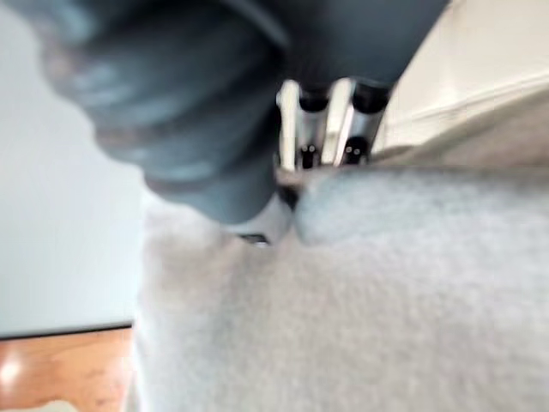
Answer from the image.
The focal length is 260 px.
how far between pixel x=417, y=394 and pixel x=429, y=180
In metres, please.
0.059 m
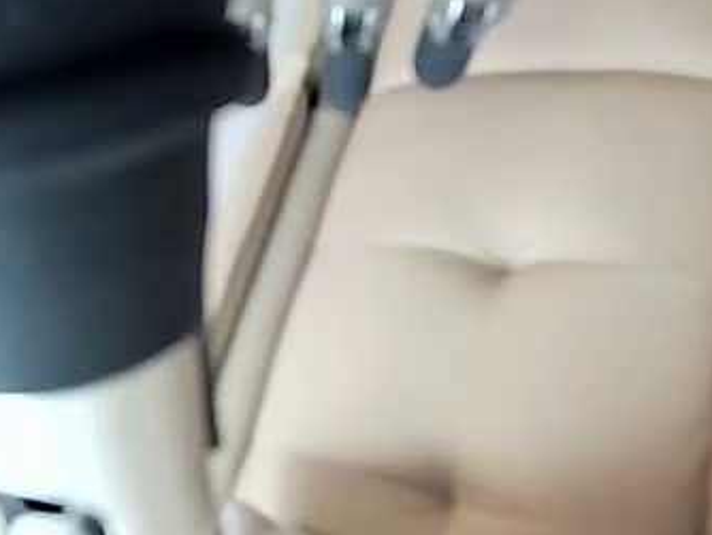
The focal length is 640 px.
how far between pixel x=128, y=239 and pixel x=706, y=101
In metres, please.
0.597 m
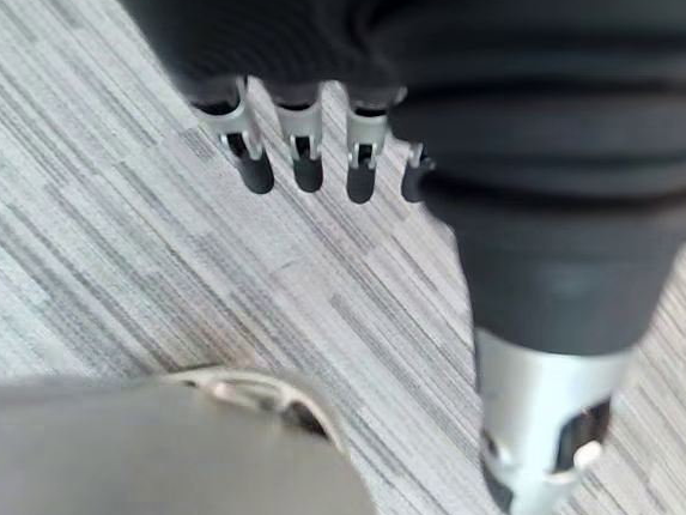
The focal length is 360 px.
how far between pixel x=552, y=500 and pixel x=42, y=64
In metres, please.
0.703 m
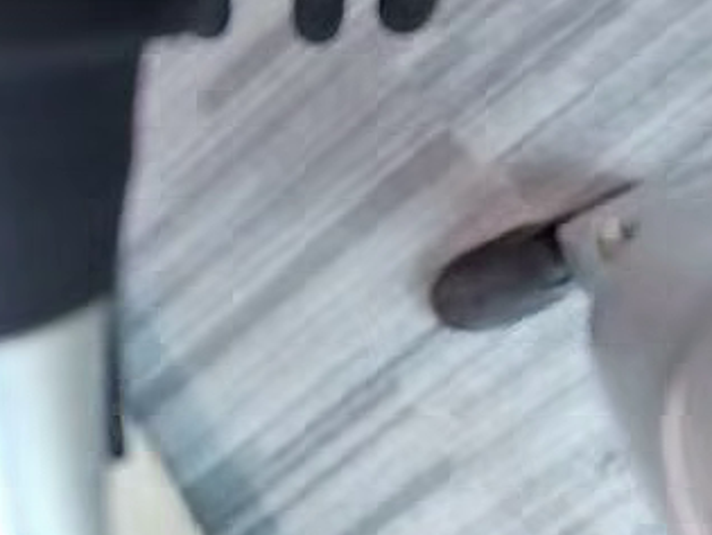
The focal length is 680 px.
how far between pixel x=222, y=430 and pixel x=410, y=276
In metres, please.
0.213 m
